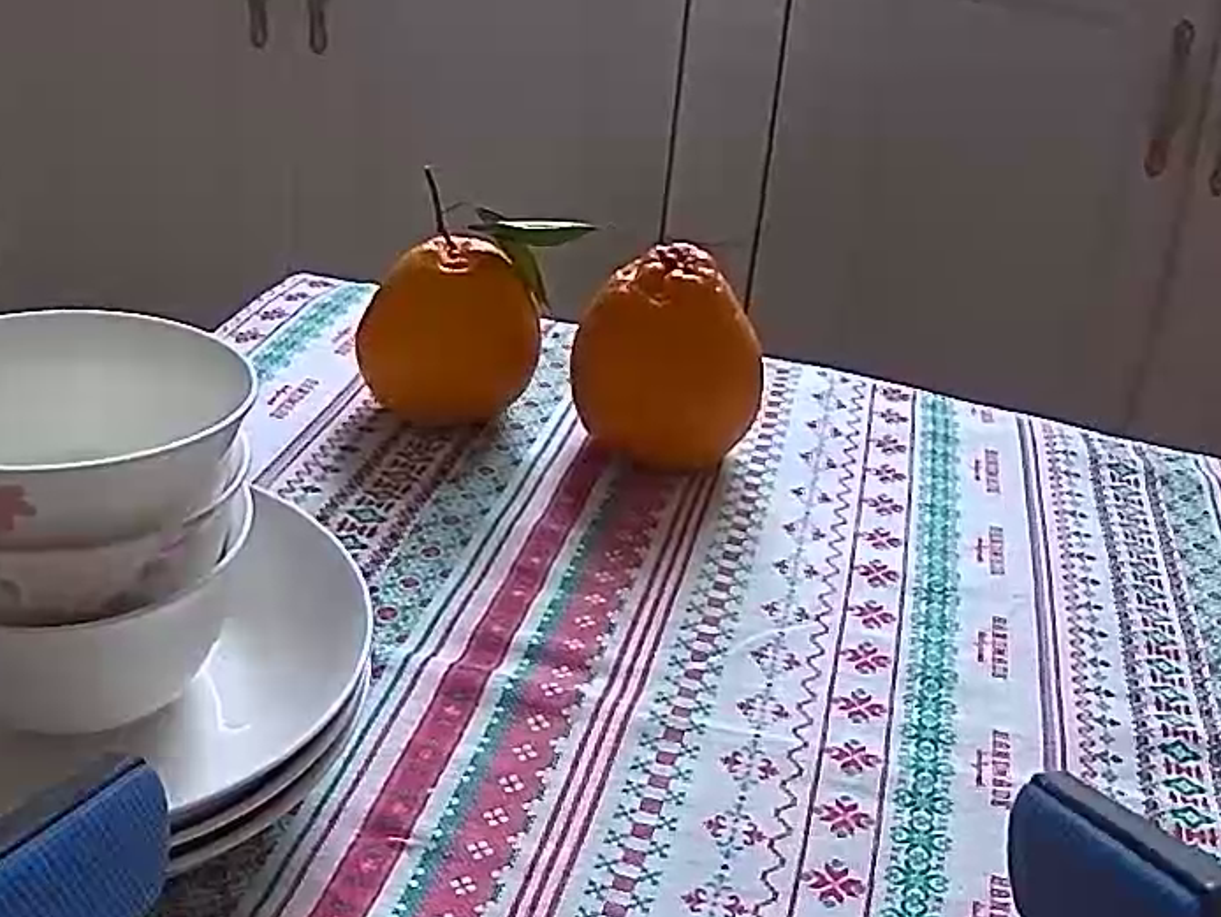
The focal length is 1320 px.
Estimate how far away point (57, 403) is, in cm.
35.7
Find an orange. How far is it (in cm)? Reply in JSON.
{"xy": [660, 365], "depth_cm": 52.2}
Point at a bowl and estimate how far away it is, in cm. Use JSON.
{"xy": [104, 674], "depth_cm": 31.4}
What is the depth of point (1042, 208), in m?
1.108
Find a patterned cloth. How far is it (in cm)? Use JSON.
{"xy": [651, 842], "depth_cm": 36.6}
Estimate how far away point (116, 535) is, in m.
0.298
